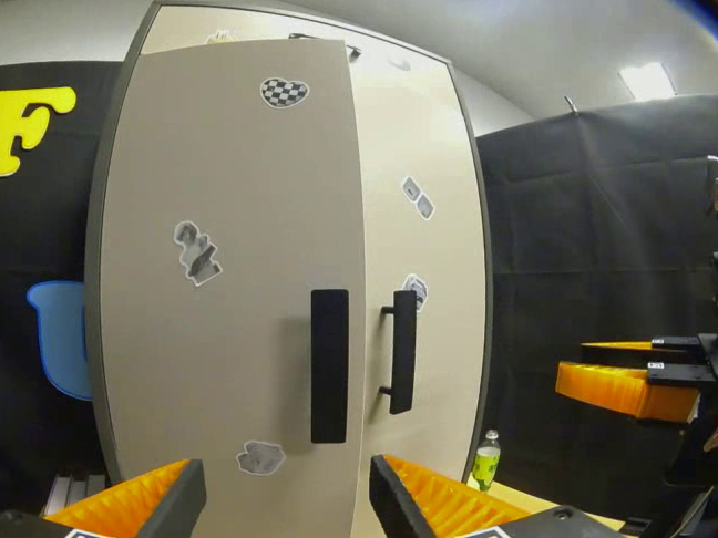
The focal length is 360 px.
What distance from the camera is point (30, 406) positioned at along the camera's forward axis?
1.640 ft

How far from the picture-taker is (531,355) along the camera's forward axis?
1.13m

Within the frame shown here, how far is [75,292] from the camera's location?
0.63 metres

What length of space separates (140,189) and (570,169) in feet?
4.04

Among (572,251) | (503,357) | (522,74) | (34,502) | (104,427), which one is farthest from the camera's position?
(522,74)

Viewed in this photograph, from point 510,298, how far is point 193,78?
120.8 cm

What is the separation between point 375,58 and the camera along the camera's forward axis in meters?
0.51

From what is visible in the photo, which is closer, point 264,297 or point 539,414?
point 264,297

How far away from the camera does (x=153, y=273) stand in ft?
0.97

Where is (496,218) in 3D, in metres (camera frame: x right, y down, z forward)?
(0.523, -0.218, 1.254)

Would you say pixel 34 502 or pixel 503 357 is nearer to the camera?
pixel 34 502

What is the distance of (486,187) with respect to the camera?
1.28 m

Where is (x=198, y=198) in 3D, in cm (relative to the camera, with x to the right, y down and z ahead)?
(-15.1, -8.1, 31.1)

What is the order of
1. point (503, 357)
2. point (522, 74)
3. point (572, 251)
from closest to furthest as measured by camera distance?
point (572, 251)
point (503, 357)
point (522, 74)

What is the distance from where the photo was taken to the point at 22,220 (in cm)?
53.5

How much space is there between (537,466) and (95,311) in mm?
1426

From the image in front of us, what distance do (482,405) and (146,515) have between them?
55.8cm

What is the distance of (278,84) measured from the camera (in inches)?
13.30

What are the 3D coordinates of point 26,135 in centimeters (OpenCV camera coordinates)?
(-78.6, -42.0, 52.6)

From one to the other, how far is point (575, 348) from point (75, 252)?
1.48 meters

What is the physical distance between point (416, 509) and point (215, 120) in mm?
393

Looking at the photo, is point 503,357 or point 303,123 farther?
point 503,357

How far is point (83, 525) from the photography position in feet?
0.18
